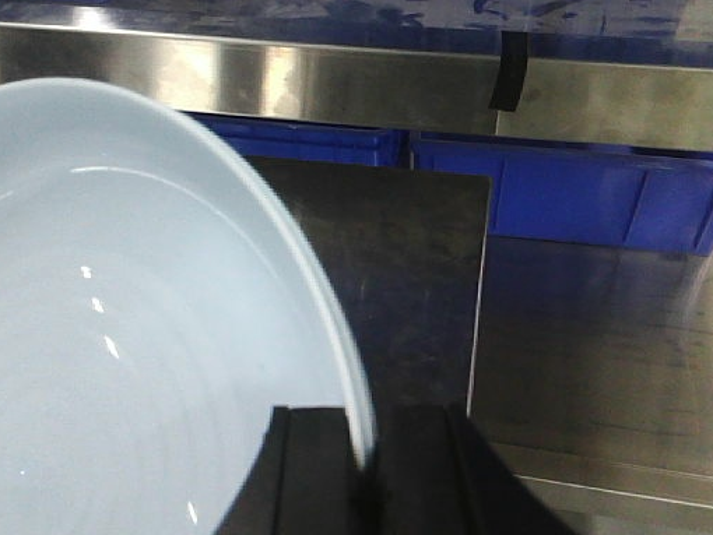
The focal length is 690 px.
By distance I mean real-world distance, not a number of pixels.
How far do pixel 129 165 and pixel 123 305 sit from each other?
34 mm

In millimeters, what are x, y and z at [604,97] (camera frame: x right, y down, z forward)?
(156, -107, 437)

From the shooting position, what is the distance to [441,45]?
0.45 m

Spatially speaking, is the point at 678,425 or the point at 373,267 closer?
the point at 373,267

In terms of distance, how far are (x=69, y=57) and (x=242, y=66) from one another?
0.13 m

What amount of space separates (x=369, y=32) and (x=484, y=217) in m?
0.15

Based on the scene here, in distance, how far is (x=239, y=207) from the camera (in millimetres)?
146

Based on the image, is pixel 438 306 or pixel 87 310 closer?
pixel 87 310

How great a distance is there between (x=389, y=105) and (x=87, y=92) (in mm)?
338

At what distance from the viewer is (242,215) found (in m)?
0.15

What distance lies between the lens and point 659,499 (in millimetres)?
742

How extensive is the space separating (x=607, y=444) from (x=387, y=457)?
79.0cm

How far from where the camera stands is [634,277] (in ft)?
3.37

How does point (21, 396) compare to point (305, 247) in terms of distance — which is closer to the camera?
point (305, 247)

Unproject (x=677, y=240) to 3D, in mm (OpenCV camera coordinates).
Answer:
(480, -40, 1043)

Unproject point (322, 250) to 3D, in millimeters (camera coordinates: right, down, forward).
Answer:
(-22, -11, 459)

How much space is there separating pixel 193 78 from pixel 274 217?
0.39 meters

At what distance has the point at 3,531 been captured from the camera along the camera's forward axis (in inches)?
6.67

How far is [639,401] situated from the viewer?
0.86 meters

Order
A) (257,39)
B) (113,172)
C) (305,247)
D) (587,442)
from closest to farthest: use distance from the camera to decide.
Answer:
(305,247)
(113,172)
(257,39)
(587,442)

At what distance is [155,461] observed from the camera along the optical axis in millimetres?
162

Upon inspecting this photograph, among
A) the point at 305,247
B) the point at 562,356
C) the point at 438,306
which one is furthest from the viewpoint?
the point at 562,356

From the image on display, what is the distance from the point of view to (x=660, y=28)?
0.47 meters
